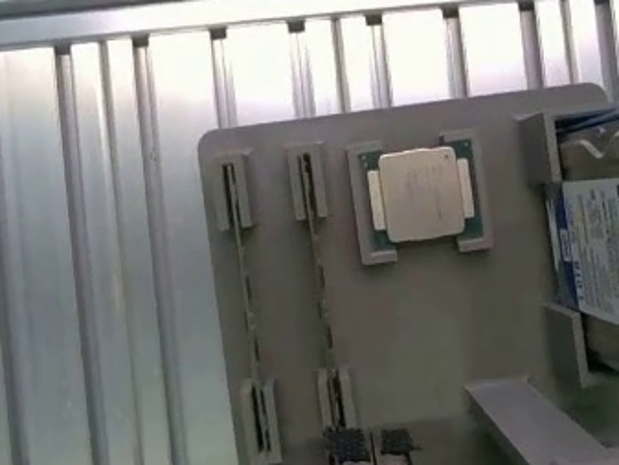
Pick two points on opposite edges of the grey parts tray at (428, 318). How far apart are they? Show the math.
Actual size ≈ 16.5 cm
Edge pixels: (223, 331), (552, 286)
Size in pixels = sqrt((552 - 223)^2 + (331 - 286)^2) = 332 px
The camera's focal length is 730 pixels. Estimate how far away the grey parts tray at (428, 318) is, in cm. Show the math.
Distance = focal length * actual size / size in pixels = 730 * 16.5 / 332 = 36.3 cm
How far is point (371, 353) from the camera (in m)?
0.36
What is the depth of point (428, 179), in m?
0.35
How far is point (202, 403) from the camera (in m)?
0.36
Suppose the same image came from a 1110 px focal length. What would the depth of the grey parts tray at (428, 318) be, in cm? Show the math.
Distance = focal length * actual size / size in pixels = 1110 * 16.5 / 332 = 55.2 cm
